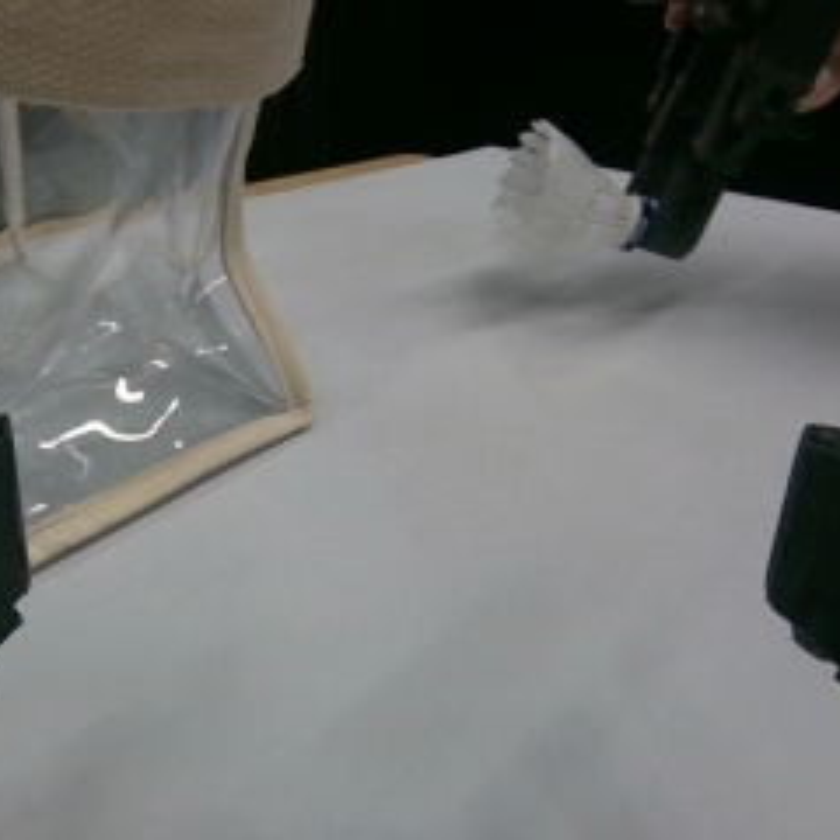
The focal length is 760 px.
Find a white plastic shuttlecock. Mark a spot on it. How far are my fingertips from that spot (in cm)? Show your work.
Where the fingertips would meet: pixel (390, 470), depth ≈ 11.4 cm
White plastic shuttlecock: pixel (565, 208), depth ≈ 34.7 cm
Ahead = object depth - fingertip depth = 34.7 - 11.4 = 23.3 cm
Right of the fingertips ≈ 10.0 cm
Down from the fingertips ≈ -10.5 cm
Total distance = √(ahead² + right² + down²) = √(23.3² + 10.0² + (-10.5)²) = 27.4 cm
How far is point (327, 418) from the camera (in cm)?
28.5
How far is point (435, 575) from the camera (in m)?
0.21
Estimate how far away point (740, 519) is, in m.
0.24
